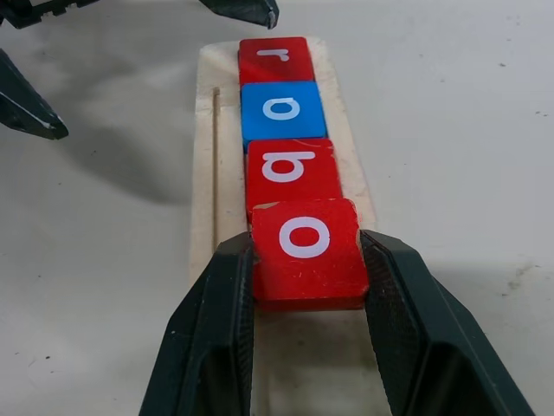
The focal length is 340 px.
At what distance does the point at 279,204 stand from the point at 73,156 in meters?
0.090

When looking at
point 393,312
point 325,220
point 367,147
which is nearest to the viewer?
point 393,312

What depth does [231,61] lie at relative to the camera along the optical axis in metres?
0.155

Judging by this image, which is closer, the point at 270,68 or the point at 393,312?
the point at 393,312

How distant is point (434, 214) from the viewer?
0.394 ft

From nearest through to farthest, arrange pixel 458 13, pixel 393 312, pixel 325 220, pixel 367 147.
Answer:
1. pixel 393 312
2. pixel 325 220
3. pixel 367 147
4. pixel 458 13

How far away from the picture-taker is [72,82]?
15.6 cm

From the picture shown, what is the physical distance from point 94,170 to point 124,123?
25 mm

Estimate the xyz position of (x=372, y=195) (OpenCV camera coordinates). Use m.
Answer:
(0.036, -0.005, 0.124)

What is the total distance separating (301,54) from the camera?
0.149 metres

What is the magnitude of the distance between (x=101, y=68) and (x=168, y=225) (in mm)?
95

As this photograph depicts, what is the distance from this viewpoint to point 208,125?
0.442ft

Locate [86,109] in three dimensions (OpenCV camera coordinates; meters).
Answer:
(-0.081, -0.043, 0.148)

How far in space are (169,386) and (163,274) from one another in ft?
0.197

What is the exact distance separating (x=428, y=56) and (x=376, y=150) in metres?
0.062

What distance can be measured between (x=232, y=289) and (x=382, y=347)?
0.122 ft

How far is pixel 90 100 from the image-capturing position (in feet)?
0.494

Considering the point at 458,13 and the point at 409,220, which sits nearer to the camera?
the point at 409,220

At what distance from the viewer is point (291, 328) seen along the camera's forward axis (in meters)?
0.099

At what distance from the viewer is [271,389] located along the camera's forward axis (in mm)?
91

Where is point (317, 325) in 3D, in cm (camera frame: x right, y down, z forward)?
(1.3, 3.4, 10.0)

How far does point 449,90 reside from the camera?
14.8cm

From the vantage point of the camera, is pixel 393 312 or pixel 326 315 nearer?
pixel 393 312
